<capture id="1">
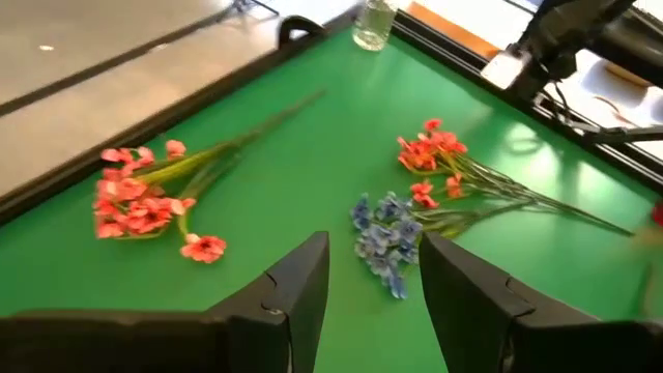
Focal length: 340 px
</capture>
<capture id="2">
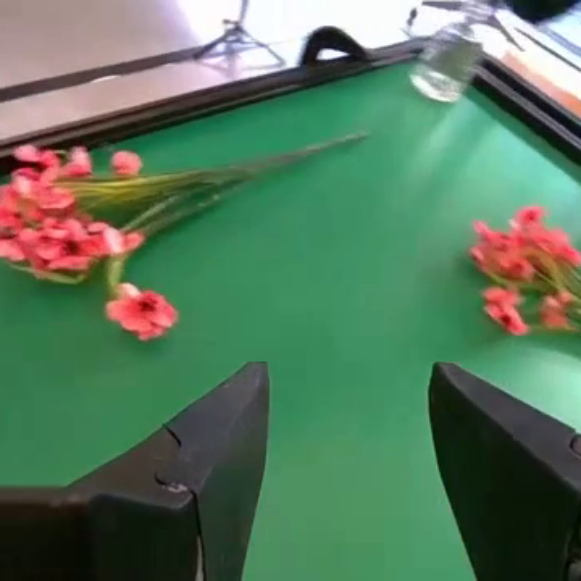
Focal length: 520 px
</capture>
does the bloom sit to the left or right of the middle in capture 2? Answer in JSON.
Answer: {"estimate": "left"}
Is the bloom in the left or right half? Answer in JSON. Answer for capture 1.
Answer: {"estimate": "left"}
